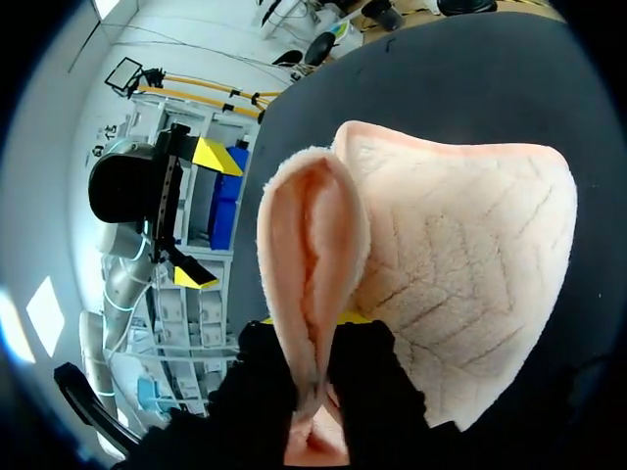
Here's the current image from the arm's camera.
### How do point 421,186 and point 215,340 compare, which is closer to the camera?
point 421,186

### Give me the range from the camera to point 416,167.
13.3 centimeters

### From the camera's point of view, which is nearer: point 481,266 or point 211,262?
point 481,266

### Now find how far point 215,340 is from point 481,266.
247.3 centimeters

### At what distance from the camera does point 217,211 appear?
153.3 centimeters

